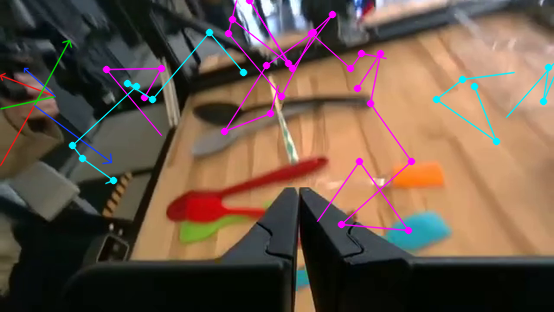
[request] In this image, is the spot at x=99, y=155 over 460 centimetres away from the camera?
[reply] No.
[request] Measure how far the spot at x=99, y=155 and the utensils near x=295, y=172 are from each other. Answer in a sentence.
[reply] The distance separating the spot at x=99, y=155 and the utensils near x=295, y=172 is roughly 225.5 centimetres.
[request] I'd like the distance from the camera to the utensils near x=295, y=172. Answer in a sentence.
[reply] Measured from the camera, the utensils near x=295, y=172 are 42.7 centimetres away.
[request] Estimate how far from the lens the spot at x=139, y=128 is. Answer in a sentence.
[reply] The estimated depth of the spot at x=139, y=128 from the camera is 67.4 centimetres.
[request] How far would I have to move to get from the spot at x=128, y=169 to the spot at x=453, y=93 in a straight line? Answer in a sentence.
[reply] The spot at x=128, y=169 and the spot at x=453, y=93 sit about 199.0 centimetres from each other.
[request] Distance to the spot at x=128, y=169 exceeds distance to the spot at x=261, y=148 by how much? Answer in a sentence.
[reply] In this image, the spot at x=128, y=169 is behind the spot at x=261, y=148 by roughly 144.6 centimetres.
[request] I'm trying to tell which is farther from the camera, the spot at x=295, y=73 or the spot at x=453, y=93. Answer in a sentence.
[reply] Of the spot at x=295, y=73 and the spot at x=453, y=93, the more remote from the camera is the spot at x=295, y=73.
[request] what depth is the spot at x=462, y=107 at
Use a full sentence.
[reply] The distance from the camera to the spot at x=462, y=107 comes out to 42.8 centimetres.
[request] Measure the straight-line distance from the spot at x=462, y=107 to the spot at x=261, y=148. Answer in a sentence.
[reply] The distance from the spot at x=462, y=107 to the spot at x=261, y=148 is 32.3 centimetres.
